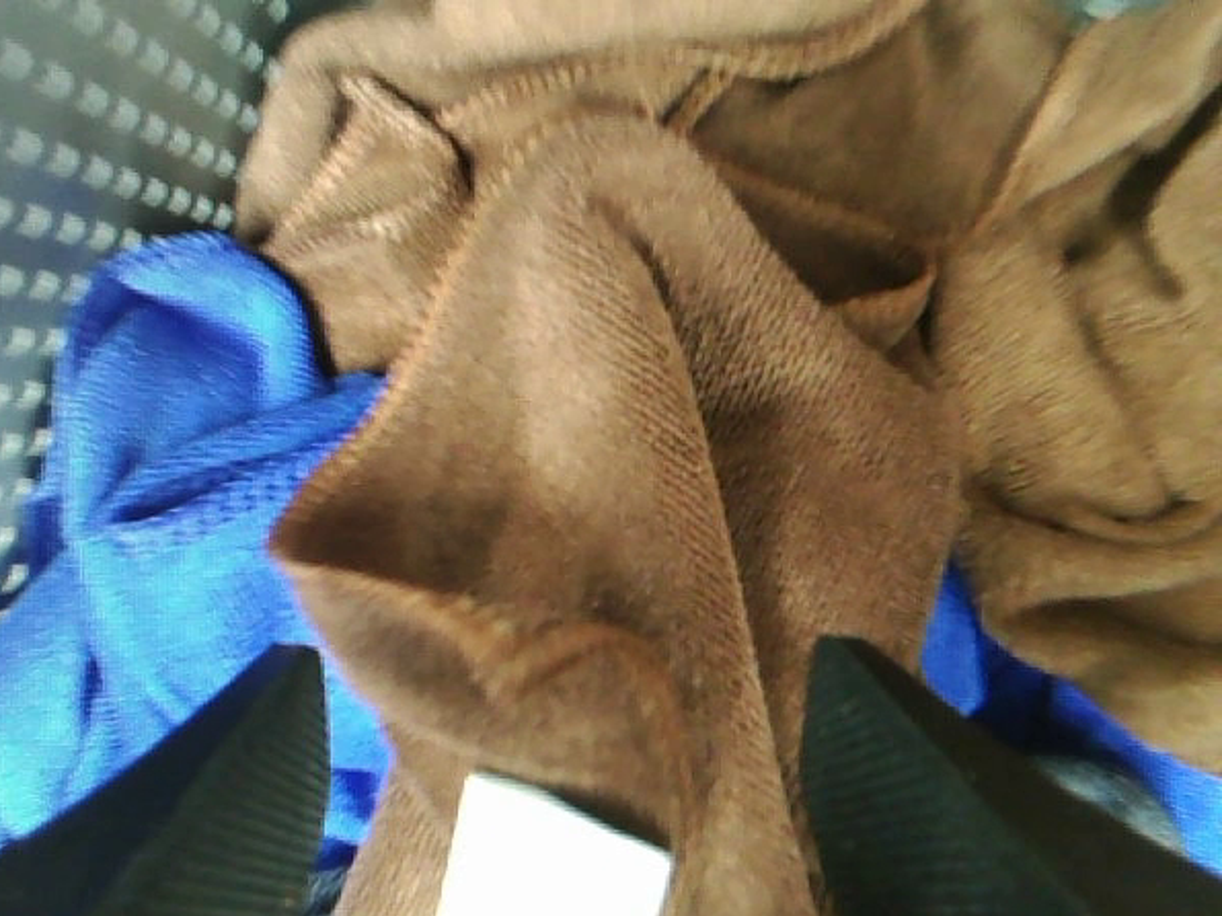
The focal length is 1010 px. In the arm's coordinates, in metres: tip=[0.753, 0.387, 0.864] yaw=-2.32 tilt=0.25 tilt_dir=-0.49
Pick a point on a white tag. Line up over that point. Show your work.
White tag: at (547, 894)
Going straight down, the gripper lands at: (560, 709)
Error right in the picture ≈ -0.002 m
Error up in the picture ≈ -0.028 m
Picture right, in the arm's axes = (cos(yaw), sin(yaw)) = (cos(-2.32), sin(-2.32)) = (-0.681, -0.732)
Picture up, in the arm's axes = (-sin(yaw), cos(yaw)) = (0.732, -0.681)
Move = error right × picture right + error up × picture up = -0.002 × (-0.681, -0.732) + (-0.028) × (0.732, -0.681) = (-0.019, 0.021) m
Goal = tip + move = (0.753, 0.387) + (-0.019, 0.021) = (0.734, 0.408) m
Length of the move = √((-0.019)² + 0.021²) = 0.028 m
Lined up already (within 0.02 m)? 0.028 ≥ 0.02, so no
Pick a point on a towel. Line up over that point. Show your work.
Towel: at (689, 411)
Going straight down, the gripper lands at: (560, 709)
Error right in the picture ≈ 0.016 m
Error up in the picture ≈ 0.034 m
Picture right, in the arm's axes = (cos(yaw), sin(yaw)) = (cos(-2.32), sin(-2.32)) = (-0.681, -0.732)
Picture up, in the arm's axes = (-sin(yaw), cos(yaw)) = (0.732, -0.681)
Move = error right × picture right + error up × picture up = 0.016 × (-0.681, -0.732) + 0.034 × (0.732, -0.681) = (0.014, -0.035) m
Goal = tip + move = (0.753, 0.387) + (0.014, -0.035) = (0.767, 0.352) m
Length of the move = √(0.014² + (-0.035)²) = 0.038 m
Lined up already (within 0.02 m)? 0.038 ≥ 0.02, so no
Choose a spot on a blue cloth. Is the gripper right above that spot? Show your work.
Blue cloth: at (157, 557)
Going straight down, the gripper lands at: (560, 709)
Error right in the picture ≈ -0.066 m
Error up in the picture ≈ 0.008 m
Picture right, in the arm's axes = (cos(yaw), sin(yaw)) = (cos(-2.32), sin(-2.32)) = (-0.681, -0.732)
Picture up, in the arm's axes = (-sin(yaw), cos(yaw)) = (0.732, -0.681)
Move = error right × picture right + error up × picture up = -0.066 × (-0.681, -0.732) + 0.008 × (0.732, -0.681) = (0.051, 0.043) m
Goal = tip + move = (0.753, 0.387) + (0.051, 0.043) = (0.804, 0.430) m
Length of the move = √(0.051² + 0.043²) = 0.067 m
Lined up (within 0.02 m)? 0.067 ≥ 0.02, so no
